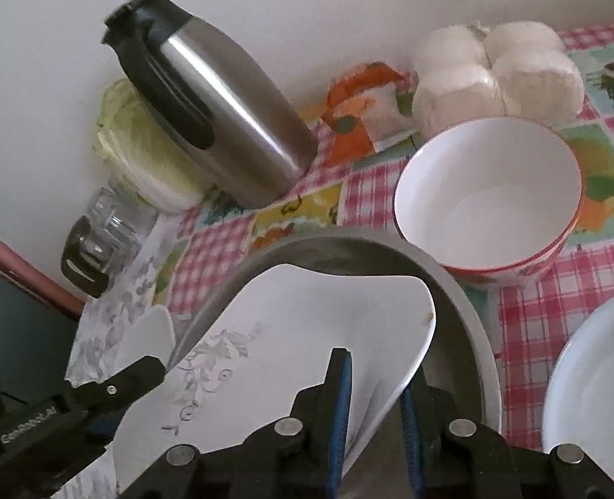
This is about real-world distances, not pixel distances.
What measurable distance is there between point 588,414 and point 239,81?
378 mm

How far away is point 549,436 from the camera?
108 mm

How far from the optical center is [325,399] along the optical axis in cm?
9.0

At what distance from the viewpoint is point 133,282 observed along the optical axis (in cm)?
53.1

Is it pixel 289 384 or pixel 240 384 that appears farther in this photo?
pixel 240 384

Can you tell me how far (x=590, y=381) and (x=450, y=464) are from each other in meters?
0.115

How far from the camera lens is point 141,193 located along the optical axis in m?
0.459

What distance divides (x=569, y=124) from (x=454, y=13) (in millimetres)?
230

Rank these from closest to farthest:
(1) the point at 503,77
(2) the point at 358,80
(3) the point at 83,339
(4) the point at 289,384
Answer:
1. (4) the point at 289,384
2. (1) the point at 503,77
3. (2) the point at 358,80
4. (3) the point at 83,339

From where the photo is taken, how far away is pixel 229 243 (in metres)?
0.407

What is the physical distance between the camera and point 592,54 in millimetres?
244

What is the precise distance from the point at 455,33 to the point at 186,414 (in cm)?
36.9

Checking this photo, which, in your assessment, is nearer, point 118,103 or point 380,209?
point 380,209

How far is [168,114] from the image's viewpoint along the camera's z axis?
10.50 inches

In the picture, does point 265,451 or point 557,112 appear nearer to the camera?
point 265,451

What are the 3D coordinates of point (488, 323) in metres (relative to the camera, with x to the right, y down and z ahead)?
(0.111, 0.046, 0.195)

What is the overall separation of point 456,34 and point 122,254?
0.570m

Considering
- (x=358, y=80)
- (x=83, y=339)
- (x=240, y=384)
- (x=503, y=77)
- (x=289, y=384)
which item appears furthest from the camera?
(x=83, y=339)

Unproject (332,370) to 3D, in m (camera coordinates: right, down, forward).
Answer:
(0.007, 0.037, 0.103)

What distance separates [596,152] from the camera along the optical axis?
0.197 meters

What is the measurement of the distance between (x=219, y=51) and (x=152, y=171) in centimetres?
18.7

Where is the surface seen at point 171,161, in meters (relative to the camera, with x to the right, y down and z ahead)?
(-0.178, -0.113, 0.429)

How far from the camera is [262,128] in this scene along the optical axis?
0.353 metres
